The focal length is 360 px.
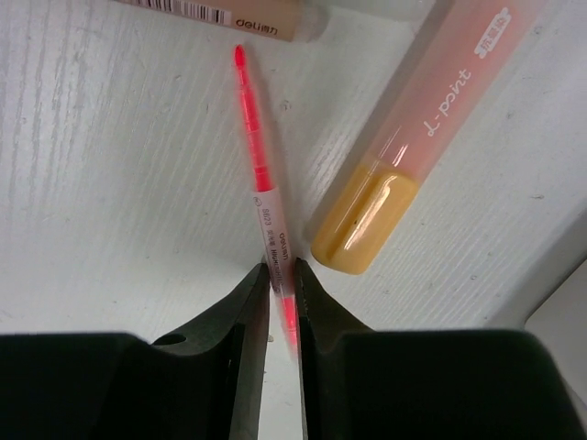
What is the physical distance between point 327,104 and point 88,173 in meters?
0.083

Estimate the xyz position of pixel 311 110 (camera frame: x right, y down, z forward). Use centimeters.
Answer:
(0.5, -3.7, 11.9)

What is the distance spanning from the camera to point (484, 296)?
0.560 ft

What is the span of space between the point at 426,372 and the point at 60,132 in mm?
126

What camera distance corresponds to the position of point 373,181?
0.118 m

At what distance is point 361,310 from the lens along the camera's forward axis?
167 millimetres

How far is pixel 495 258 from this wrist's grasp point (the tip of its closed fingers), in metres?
0.095

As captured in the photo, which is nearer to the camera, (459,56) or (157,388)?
(157,388)

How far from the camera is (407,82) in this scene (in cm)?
11.2

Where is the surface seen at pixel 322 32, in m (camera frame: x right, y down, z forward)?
(0.008, -0.057, 0.107)

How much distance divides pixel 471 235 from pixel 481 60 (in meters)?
0.074

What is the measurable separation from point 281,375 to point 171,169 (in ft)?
0.387

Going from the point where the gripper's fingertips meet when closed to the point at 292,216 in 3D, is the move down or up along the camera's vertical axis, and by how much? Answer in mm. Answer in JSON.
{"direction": "up", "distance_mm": 21}

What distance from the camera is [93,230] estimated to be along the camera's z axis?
13.2cm

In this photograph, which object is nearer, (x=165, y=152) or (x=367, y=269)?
(x=165, y=152)

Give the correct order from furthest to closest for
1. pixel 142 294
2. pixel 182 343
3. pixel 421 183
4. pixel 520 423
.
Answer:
pixel 142 294 → pixel 421 183 → pixel 182 343 → pixel 520 423

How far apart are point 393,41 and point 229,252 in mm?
94

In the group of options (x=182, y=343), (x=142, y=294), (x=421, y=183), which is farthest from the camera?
(x=142, y=294)

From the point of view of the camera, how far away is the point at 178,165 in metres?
0.123

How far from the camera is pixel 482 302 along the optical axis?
0.173 meters

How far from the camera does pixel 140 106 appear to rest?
0.112 metres

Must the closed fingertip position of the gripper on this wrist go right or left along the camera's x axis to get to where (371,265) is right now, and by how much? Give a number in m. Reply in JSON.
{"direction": "right", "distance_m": 0.038}

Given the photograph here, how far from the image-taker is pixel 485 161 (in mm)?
135

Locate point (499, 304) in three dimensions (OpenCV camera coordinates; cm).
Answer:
(9.9, 4.0, 17.5)

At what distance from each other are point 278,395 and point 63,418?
0.587 ft

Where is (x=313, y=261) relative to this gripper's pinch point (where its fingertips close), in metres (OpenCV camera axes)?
(0.013, -0.003, 0.000)
